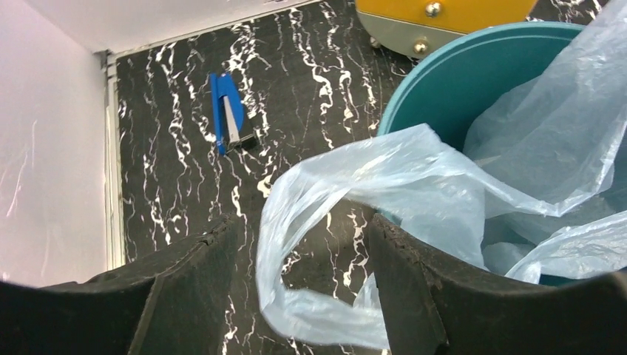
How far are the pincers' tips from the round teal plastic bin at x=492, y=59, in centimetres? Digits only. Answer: 24.0
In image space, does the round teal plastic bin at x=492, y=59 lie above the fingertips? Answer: yes
